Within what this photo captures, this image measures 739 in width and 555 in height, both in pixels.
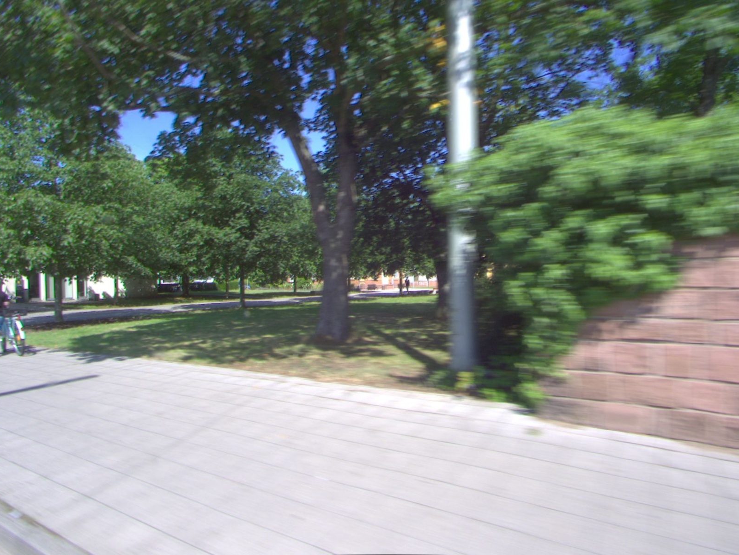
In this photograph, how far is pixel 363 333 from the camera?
10801mm

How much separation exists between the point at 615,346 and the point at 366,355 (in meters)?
4.70

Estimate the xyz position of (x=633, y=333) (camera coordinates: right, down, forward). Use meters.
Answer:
(2.10, 0.43, 3.52)

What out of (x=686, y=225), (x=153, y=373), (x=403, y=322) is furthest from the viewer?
(x=403, y=322)

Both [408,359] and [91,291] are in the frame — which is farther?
[91,291]

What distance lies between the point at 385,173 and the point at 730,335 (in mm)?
3069

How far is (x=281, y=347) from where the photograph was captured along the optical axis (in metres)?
8.87

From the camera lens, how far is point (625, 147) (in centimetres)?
340

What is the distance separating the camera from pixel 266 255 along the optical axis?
79.2 ft

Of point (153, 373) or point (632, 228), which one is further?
point (153, 373)

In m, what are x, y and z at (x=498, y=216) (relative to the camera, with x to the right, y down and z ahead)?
(1.09, -0.49, 3.80)

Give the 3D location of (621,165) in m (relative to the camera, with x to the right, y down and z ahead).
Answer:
(1.90, -0.81, 3.36)

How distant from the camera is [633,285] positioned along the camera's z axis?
11.5ft

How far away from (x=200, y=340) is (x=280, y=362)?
4049 millimetres

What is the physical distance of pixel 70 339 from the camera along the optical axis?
11535 mm

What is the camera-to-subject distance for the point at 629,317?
11.6ft

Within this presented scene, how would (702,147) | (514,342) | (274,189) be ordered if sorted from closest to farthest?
(702,147), (514,342), (274,189)

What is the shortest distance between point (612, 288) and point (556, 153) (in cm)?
114

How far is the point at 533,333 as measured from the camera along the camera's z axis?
3.93 m

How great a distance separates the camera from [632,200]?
336 centimetres

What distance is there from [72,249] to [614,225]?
17.1 metres

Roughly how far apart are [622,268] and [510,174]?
1.14m

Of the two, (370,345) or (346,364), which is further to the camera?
(370,345)
